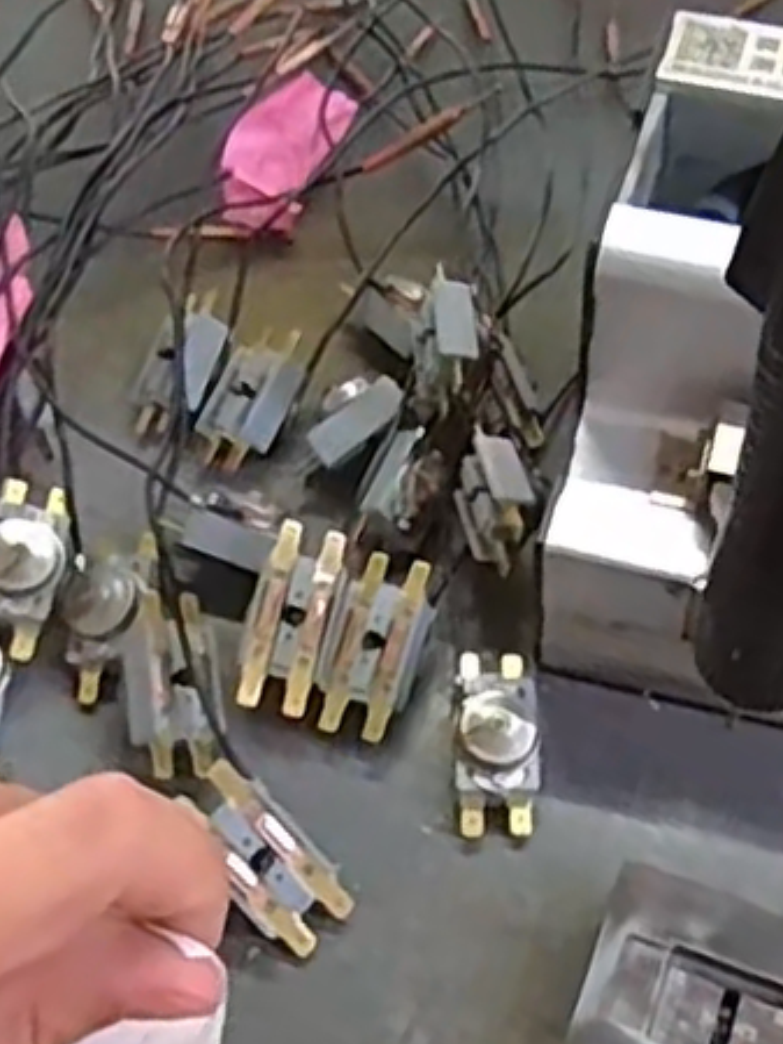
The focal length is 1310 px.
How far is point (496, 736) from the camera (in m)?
0.414
